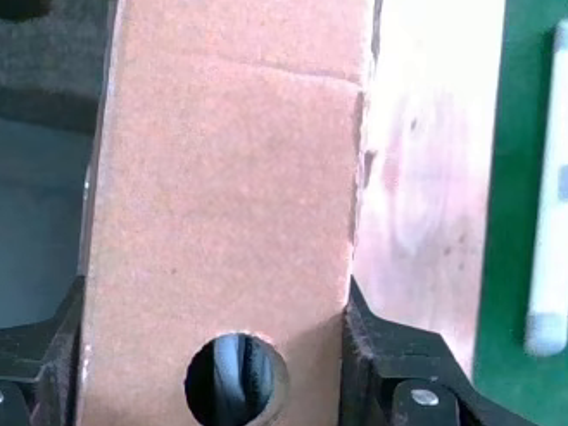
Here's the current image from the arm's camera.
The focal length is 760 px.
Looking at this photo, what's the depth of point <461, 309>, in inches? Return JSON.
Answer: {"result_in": 48.4}
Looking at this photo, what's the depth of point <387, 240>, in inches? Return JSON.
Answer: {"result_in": 47.4}
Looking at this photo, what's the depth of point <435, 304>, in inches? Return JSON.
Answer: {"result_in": 47.9}
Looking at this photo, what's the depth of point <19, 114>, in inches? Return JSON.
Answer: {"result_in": 16.8}
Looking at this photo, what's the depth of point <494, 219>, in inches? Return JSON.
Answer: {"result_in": 52.1}
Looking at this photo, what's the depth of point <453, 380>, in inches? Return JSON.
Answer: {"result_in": 5.0}
